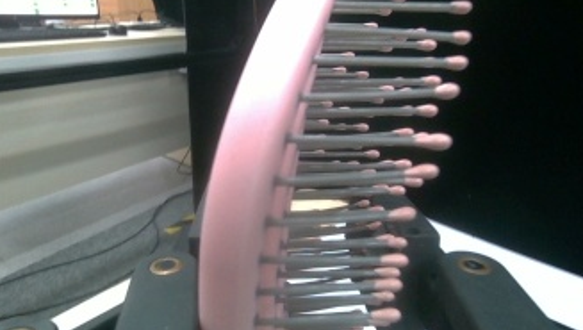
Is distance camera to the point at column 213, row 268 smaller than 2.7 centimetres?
No
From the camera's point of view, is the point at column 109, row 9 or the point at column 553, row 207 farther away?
The point at column 109, row 9
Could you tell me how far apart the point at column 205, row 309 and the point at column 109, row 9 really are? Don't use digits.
One hundred eighty-six centimetres
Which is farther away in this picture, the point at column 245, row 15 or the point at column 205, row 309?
The point at column 245, row 15
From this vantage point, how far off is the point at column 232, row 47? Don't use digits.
One hundred twenty-five centimetres
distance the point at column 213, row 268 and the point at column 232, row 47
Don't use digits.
One hundred twenty-seven centimetres
